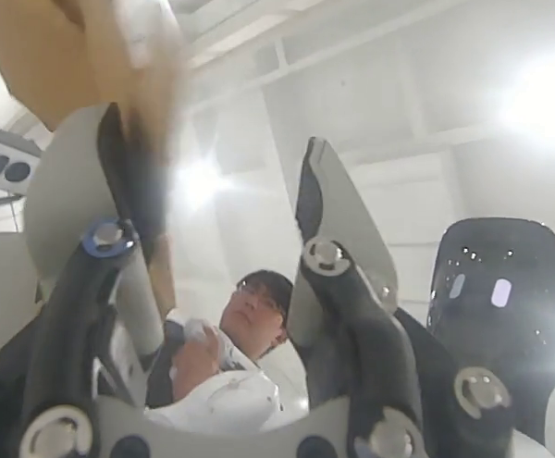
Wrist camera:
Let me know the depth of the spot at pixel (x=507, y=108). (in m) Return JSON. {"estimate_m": 3.93}
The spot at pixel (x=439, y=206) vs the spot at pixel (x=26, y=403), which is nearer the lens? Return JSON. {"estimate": "spot at pixel (x=26, y=403)"}
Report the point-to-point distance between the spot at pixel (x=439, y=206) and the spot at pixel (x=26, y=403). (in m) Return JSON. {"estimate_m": 4.85}
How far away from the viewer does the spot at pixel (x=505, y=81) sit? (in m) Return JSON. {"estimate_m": 3.90}
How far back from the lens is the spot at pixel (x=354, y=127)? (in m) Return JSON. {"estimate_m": 5.10}
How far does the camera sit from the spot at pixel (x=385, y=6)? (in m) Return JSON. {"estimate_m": 4.52}
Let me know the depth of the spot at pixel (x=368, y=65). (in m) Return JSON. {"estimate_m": 4.78}
